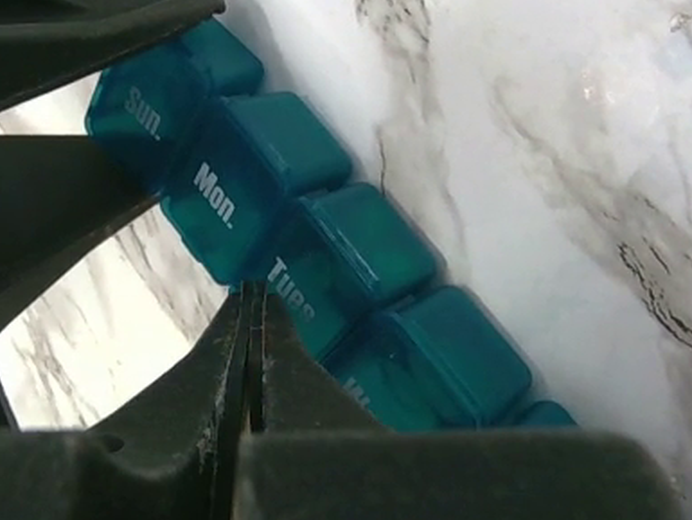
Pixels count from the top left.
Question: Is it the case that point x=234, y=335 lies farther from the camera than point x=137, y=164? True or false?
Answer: False.

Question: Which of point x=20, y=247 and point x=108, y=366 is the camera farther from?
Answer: Point x=108, y=366.

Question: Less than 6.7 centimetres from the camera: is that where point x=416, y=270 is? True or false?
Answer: False.

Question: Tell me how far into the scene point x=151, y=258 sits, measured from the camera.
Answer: 22 centimetres.

